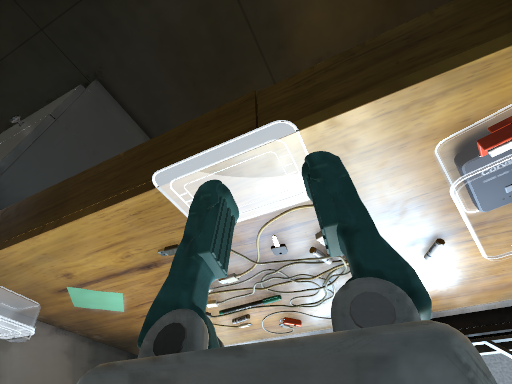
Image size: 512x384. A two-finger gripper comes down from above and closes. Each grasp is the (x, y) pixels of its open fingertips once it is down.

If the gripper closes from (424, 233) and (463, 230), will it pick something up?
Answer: No

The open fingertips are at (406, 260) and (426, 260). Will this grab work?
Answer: No

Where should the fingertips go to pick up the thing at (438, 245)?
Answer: [[419, 262], [449, 231]]

